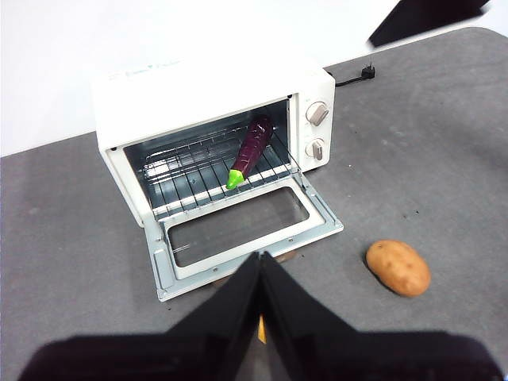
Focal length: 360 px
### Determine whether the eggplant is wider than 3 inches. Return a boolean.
False

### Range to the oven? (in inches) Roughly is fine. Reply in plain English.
Depth: 22 inches.

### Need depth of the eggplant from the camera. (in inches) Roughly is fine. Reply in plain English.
Its depth is about 24 inches.

